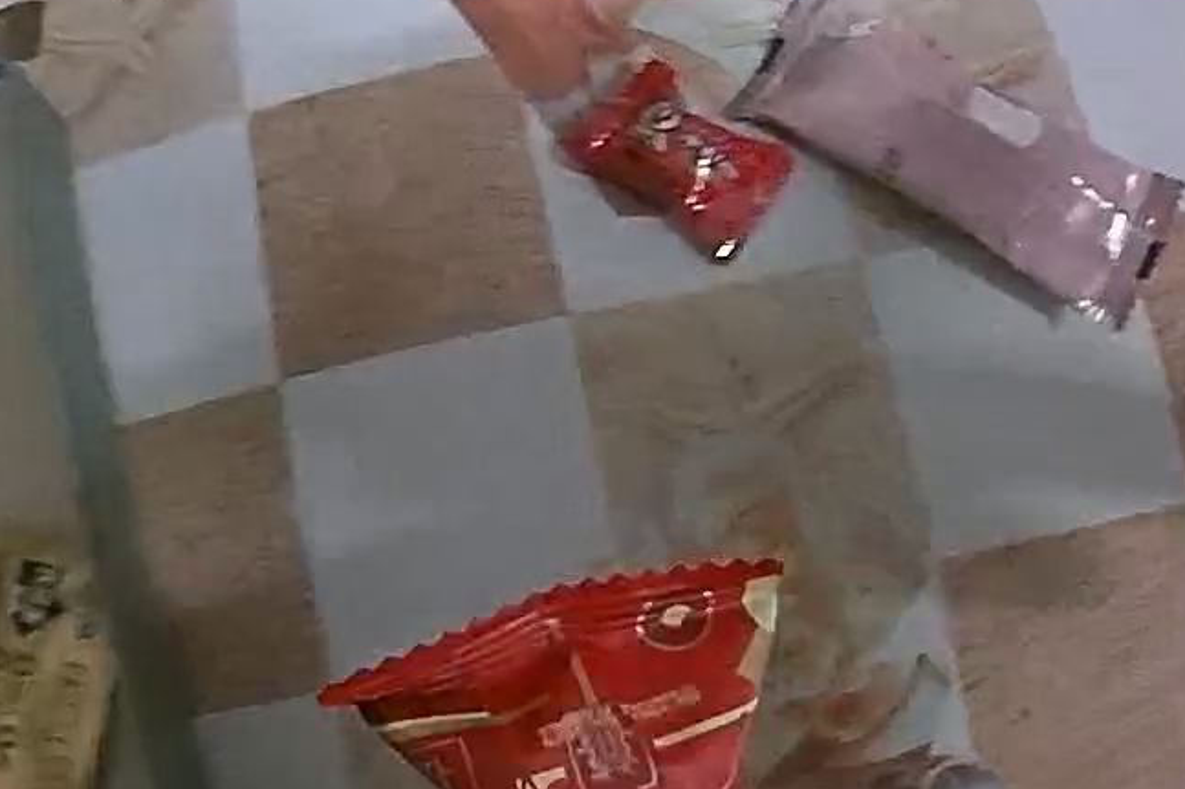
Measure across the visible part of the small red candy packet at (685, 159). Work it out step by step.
Real size ≈ 4.4 cm
Endpoints: (600, 99), (764, 215)
Apparent size = √((764 − 600)² + (215 − 99)²) = 201 px
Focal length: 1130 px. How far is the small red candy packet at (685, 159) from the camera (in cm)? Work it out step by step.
Distance from the camera = focal length × real size ÷ apparent size = 1130 × 4.4 ÷ 201 = 24.7 cm
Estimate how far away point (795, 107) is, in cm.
23.4
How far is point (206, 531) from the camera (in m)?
0.24
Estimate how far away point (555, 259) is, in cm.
24.1
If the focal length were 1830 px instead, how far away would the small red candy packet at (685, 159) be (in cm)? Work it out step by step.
Distance from the camera = focal length × real size ÷ apparent size = 1830 × 4.4 ÷ 201 = 40.1 cm
